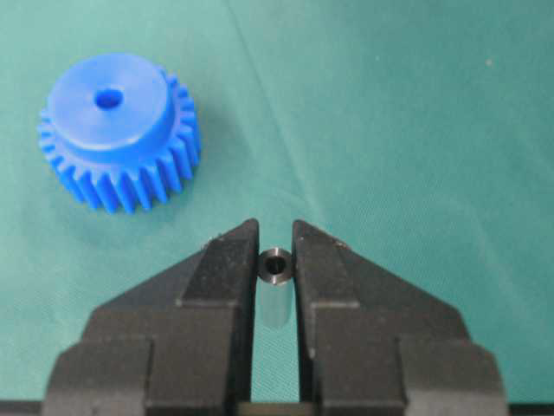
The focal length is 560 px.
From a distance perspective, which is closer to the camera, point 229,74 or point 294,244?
point 294,244

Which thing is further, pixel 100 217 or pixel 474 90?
pixel 474 90

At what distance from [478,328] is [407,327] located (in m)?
0.194

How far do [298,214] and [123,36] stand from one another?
0.168 m

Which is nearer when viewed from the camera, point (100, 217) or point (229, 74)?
point (100, 217)

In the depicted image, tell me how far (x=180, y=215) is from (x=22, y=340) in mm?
95

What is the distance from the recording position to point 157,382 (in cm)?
7.8

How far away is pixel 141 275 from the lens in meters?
0.278

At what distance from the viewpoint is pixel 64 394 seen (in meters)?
0.077

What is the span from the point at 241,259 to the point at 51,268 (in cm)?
19.1

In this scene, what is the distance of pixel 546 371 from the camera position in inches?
9.97

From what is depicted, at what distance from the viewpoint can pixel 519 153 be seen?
31.1 cm

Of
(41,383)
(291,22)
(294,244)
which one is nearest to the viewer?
(294,244)

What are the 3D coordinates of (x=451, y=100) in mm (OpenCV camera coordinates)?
(104, -68, 329)

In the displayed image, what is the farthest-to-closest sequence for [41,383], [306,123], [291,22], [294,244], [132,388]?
1. [291,22]
2. [306,123]
3. [41,383]
4. [294,244]
5. [132,388]

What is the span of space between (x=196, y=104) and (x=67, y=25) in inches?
4.26

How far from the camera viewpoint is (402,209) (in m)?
0.294

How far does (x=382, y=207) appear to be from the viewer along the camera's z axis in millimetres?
295

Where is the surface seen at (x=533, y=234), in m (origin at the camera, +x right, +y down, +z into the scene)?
(0.133, 0.009, 0.287)

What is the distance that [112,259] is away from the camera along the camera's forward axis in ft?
0.925

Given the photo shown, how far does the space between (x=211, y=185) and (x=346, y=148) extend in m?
0.078

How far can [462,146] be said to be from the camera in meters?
0.314

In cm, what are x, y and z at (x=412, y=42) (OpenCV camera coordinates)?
(8.7, -10.9, 35.2)
